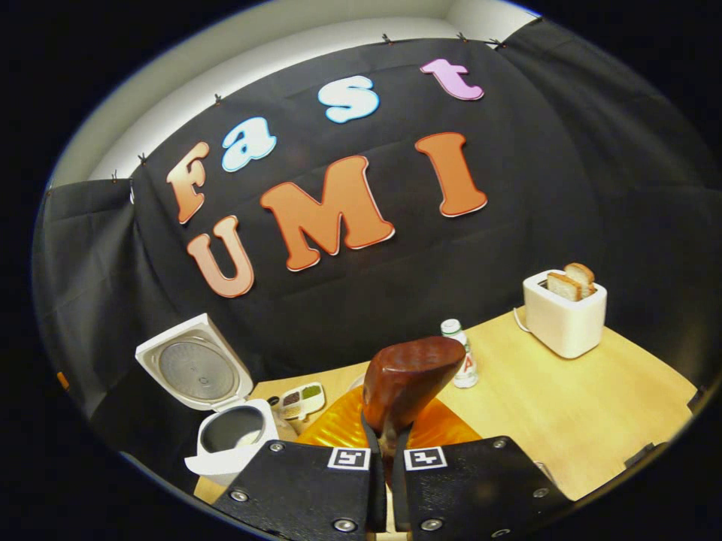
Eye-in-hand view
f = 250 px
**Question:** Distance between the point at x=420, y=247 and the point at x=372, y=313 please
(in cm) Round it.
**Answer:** 30

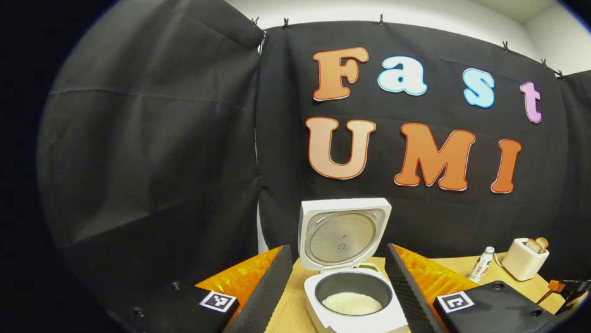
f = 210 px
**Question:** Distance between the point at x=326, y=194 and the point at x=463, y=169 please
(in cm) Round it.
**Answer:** 68

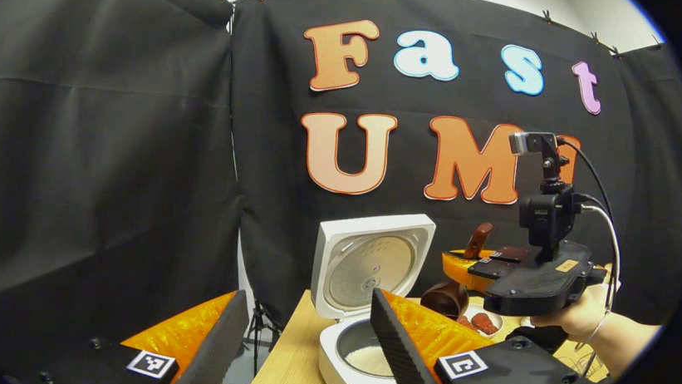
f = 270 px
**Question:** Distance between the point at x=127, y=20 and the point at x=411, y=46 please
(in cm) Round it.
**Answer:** 92

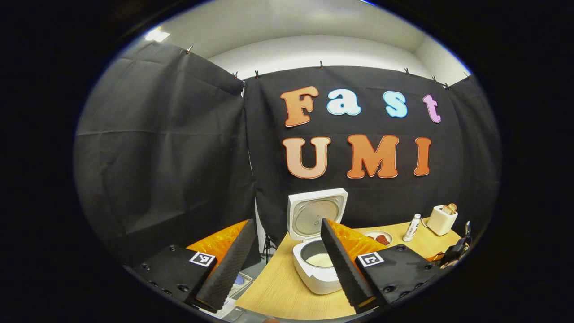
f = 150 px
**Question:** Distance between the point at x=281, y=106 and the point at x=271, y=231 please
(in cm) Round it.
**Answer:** 119

